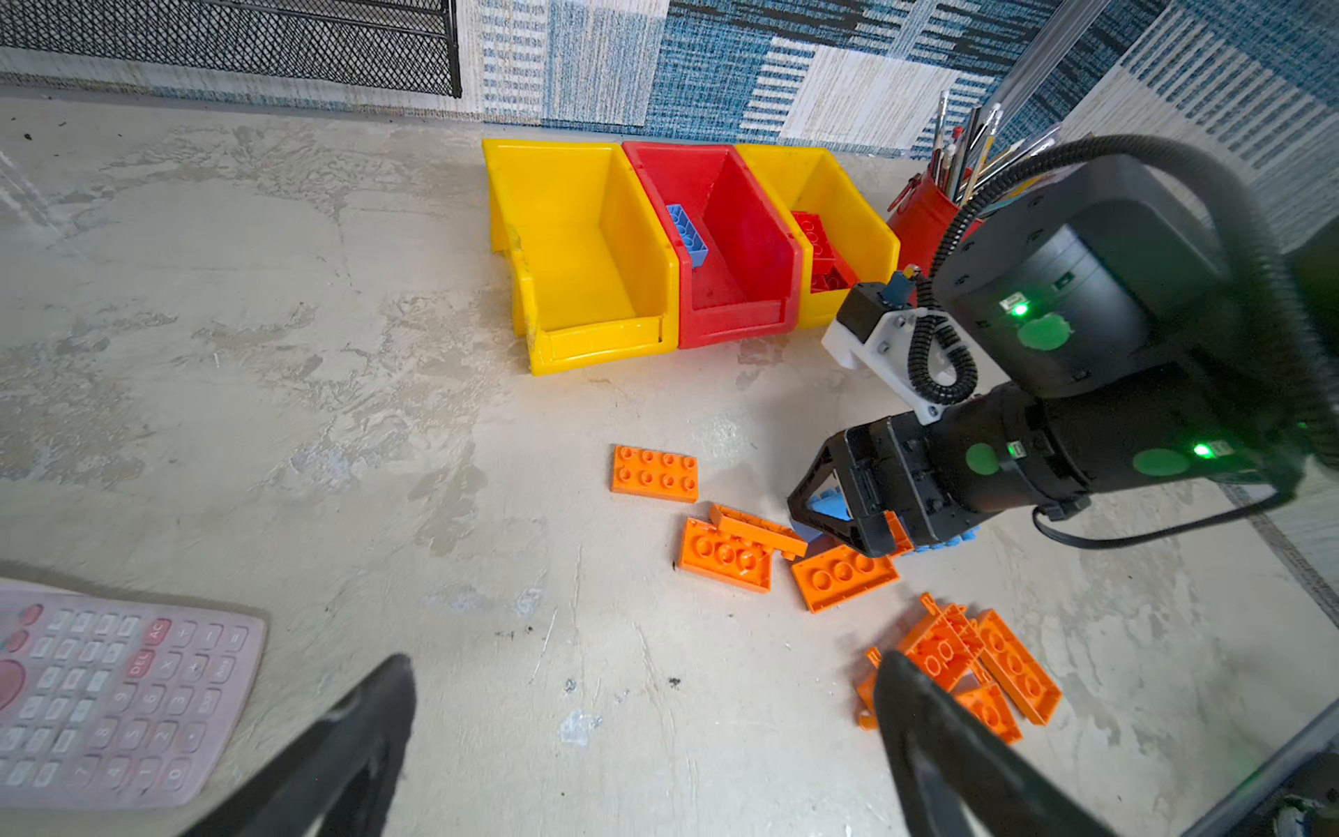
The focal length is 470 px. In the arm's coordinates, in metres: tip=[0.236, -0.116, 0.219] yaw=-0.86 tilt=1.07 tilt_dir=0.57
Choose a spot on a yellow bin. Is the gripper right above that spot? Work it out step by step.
Yellow bin: pixel (579, 234)
Spot straight below the gripper: (548, 716)
Gap right in the picture ≈ -0.009 m (measured parallel to the ground, though from here the point appears right of the landing spot)
Gap up in the picture ≈ 0.369 m
Picture right, in the arm's axes = (cos(yaw), sin(yaw)) = (cos(-0.86), sin(-0.86)) = (0.652, -0.758)
Picture up, in the arm's axes = (-sin(yaw), cos(yaw)) = (0.758, 0.652)
Move = gap right × picture right + gap up × picture up = -0.009 × (0.652, -0.758) + 0.369 × (0.758, 0.652) = (0.274, 0.247) m
Target = tip + move = (0.236, -0.116) + (0.274, 0.247) = (0.510, 0.131) m
Length of the move = √(0.274² + 0.247²) = 0.369 m
Lined up (within 0.02 m)? 0.369 ≥ 0.02, so no
